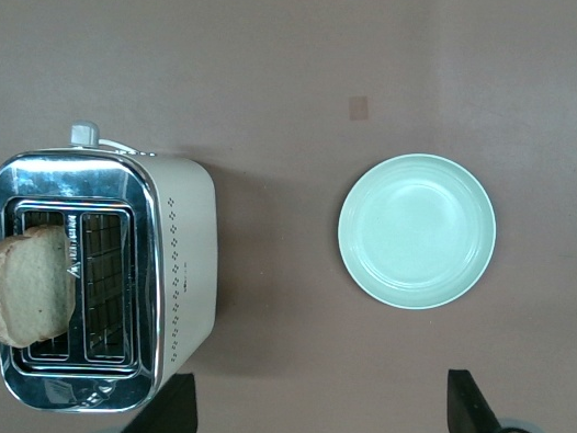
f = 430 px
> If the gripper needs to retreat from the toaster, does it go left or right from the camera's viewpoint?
right
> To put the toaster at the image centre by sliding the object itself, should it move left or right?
right
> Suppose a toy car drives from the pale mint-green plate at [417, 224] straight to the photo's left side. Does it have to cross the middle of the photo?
yes
